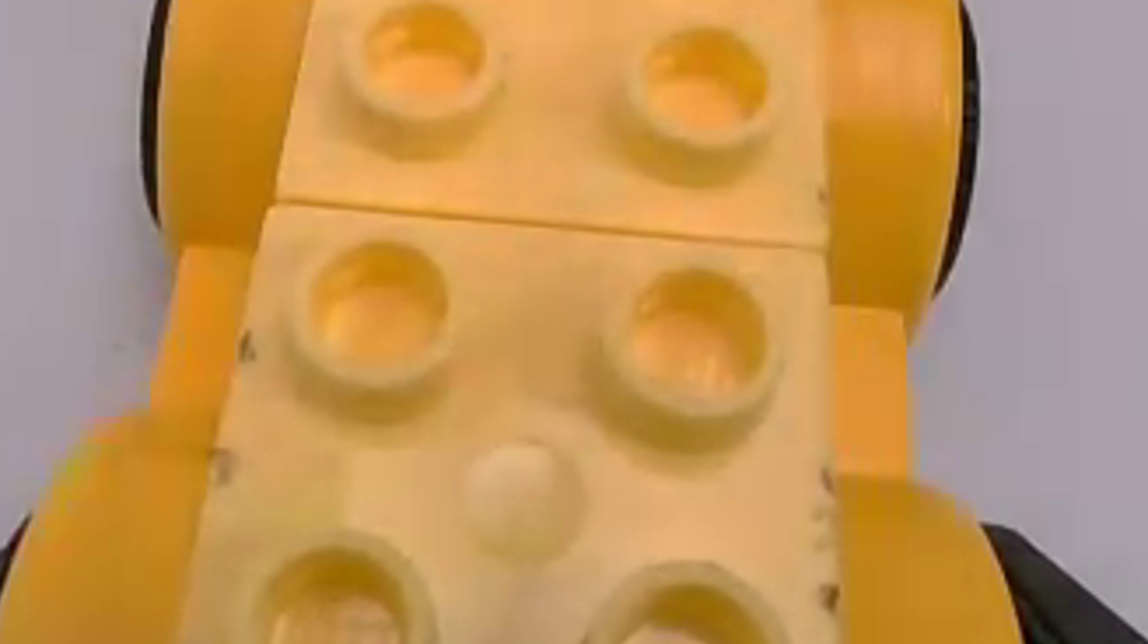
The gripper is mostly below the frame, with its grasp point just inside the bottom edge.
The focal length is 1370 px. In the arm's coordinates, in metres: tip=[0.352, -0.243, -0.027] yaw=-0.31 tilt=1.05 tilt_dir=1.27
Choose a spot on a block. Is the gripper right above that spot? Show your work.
Block: at (565, 12)
Spot straight below the gripper: (495, 617)
Error right in the image: about 0.005 m
Error up in the image: about 0.028 m
Image right, in the arm's axes = (cos(yaw), sin(yaw)) = (cos(-0.31), sin(-0.31)) = (0.952, -0.305)
Image up, in the arm's axes = (-sin(yaw), cos(yaw)) = (0.305, 0.952)
Move = error right * image right + error up * image up = 0.005 * (0.952, -0.305) + 0.028 * (0.305, 0.952) = (0.013, 0.025) m
Target = tip + move = (0.352, -0.243) + (0.013, 0.025) = (0.365, -0.218) m
Distance to move = sqrt(0.013^2 + 0.025^2) = 0.028 m
Lined up (within 0.02 m)? 0.028 >= 0.02, so no
